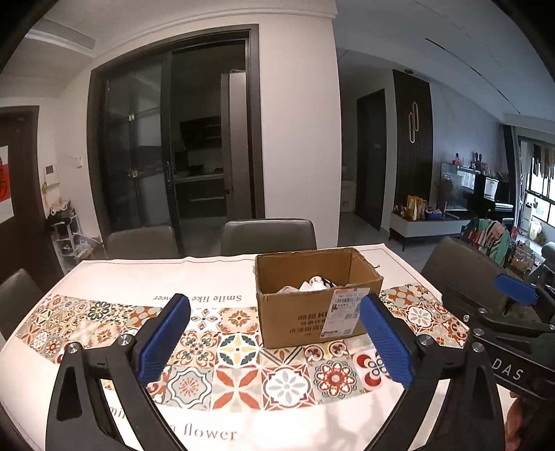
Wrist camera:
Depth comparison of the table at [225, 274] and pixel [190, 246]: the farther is pixel [190, 246].
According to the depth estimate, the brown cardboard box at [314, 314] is 0.36 meters from the camera.
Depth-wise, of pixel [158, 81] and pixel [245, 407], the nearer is pixel [245, 407].
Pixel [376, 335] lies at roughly 0.09 meters from the camera.
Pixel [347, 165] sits 3.57 meters from the camera.
